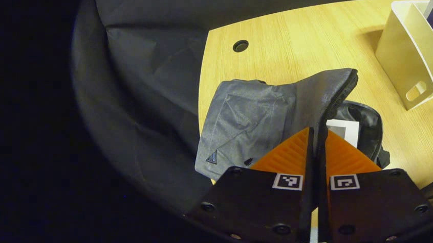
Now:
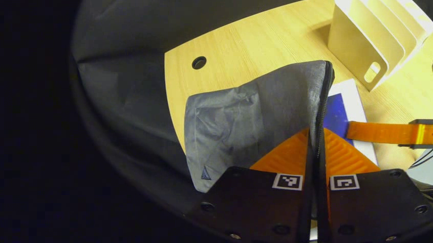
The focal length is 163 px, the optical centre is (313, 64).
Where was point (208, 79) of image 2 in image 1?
[245, 64]
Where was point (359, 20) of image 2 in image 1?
[413, 31]
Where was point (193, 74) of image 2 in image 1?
[232, 56]
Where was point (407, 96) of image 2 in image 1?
out of view
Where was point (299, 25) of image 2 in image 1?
[350, 25]
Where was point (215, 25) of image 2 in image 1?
[263, 12]
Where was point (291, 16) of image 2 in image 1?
[344, 14]
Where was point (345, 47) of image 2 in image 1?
[393, 57]
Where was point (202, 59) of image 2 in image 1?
[245, 43]
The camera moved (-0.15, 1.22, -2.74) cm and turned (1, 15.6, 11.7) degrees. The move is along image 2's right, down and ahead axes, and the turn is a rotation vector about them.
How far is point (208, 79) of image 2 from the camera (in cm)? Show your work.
Match in image 1: (245, 64)
Lens distortion: too large to triangulate
Estimated depth: about 41.6 cm
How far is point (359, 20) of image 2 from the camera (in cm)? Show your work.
Match in image 1: (413, 31)
Lens distortion: too large to triangulate
Estimated depth: about 46.3 cm
